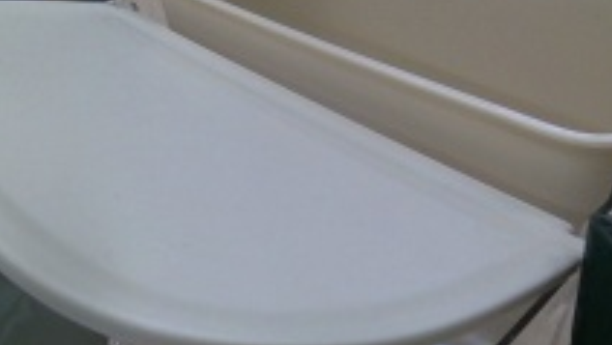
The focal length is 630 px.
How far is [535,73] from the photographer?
7.67 inches

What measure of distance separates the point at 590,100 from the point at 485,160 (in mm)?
73

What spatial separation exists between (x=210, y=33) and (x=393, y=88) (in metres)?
0.07

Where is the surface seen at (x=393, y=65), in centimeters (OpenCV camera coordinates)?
(3.2, -3.9, 23.5)

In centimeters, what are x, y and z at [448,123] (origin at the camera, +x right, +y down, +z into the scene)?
(2.9, -1.0, 13.1)

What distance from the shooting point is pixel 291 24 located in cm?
24.6

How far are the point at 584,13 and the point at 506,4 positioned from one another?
25 mm

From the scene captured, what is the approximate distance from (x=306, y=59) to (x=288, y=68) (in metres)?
0.01

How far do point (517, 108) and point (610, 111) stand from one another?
0.03 metres

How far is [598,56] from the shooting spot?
0.18 m

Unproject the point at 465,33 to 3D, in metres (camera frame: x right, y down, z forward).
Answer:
(0.051, -0.045, 0.208)

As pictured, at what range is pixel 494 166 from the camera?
0.13 metres

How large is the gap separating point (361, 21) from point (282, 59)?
0.08 meters

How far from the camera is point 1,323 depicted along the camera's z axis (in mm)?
68

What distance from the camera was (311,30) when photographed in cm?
24.8

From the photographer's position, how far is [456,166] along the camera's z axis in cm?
13.6

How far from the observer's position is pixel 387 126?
147 mm

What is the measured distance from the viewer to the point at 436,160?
0.457 ft
